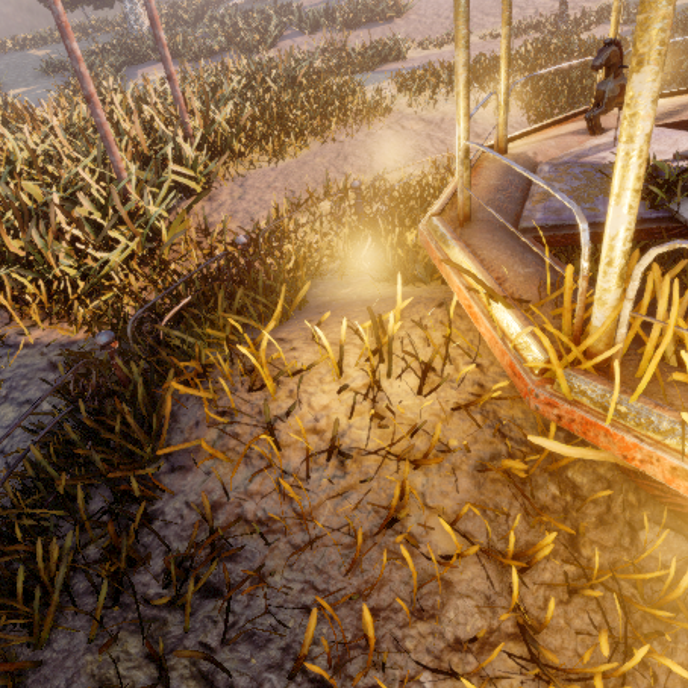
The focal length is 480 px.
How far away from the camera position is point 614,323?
2082 millimetres

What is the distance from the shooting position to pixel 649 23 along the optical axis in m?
1.48

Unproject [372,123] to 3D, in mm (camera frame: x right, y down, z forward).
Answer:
(538, -4271, 9256)

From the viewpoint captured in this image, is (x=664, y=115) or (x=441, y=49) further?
(x=441, y=49)

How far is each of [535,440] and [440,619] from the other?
917mm

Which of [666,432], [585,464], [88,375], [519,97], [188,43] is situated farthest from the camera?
[188,43]

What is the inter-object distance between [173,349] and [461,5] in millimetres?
3692

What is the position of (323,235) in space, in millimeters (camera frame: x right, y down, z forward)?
(-285, -1506, 6650)

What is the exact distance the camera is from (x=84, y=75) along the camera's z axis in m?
6.25

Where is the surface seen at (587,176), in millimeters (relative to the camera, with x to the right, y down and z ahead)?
(2237, -1550, 4454)

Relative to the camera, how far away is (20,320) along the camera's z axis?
19.5ft

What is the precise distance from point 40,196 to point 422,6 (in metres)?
21.9

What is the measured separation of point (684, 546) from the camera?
2312 mm

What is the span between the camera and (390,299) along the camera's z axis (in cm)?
411

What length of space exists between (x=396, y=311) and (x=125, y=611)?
2.34 metres

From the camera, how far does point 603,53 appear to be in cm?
445

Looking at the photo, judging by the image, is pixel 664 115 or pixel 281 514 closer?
pixel 281 514

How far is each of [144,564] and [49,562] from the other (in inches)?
17.9

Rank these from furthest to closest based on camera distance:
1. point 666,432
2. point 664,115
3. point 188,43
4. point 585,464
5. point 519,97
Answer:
point 188,43 > point 519,97 > point 664,115 > point 585,464 > point 666,432

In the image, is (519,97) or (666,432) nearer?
(666,432)

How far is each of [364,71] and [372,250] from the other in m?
11.7

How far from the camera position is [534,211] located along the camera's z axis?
400 cm

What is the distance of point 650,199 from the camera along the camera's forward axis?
12.7 feet
